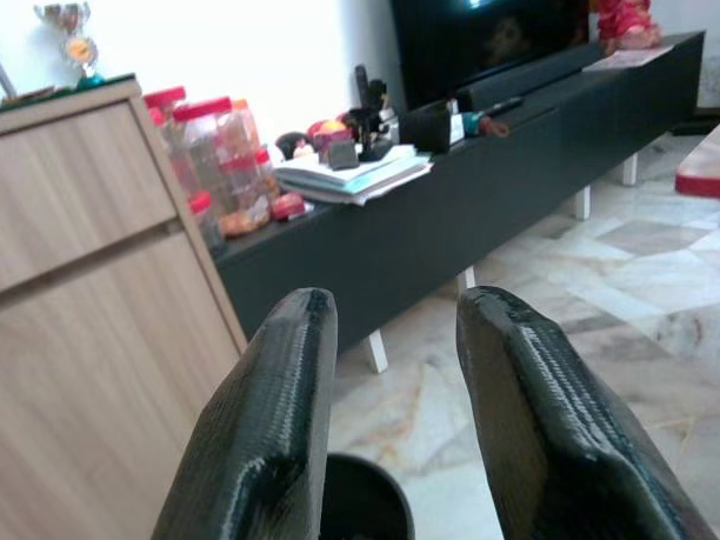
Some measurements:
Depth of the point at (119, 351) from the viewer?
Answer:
25.9 inches
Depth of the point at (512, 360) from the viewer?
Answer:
2.7 inches
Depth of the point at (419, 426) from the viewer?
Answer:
47.2 inches
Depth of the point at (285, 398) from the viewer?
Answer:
2.5 inches
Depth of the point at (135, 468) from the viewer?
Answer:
28.4 inches
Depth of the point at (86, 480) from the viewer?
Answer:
26.7 inches
